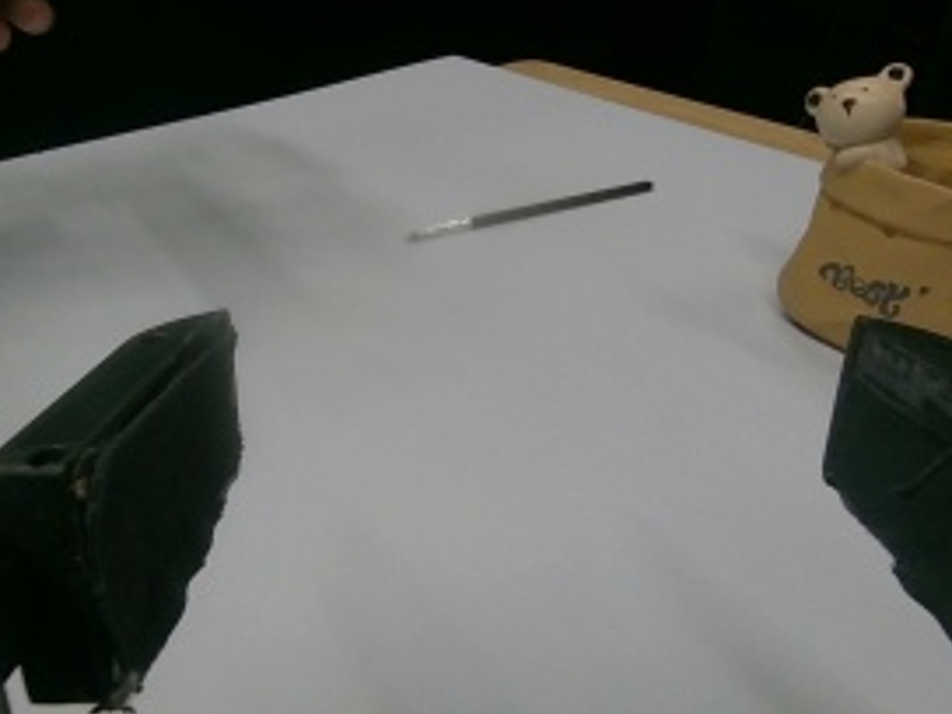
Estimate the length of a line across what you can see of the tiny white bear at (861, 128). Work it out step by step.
Physical span ~ 2.8 cm
Endpoints: (858, 77), (863, 157)
Apparent span = sqrt((863 - 858)**2 + (157 - 77)**2) = 80 px
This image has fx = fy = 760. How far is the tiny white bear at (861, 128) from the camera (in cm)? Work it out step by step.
Distance = focal length * physical span / apparent span = 760 * 2.8 / 80 = 26.6 cm
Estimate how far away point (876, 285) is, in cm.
27.5
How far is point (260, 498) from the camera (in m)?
0.254
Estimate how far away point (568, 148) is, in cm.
50.3
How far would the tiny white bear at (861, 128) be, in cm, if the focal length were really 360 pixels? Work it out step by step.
Distance = focal length * physical span / apparent span = 360 * 2.8 / 80 = 12.6 cm
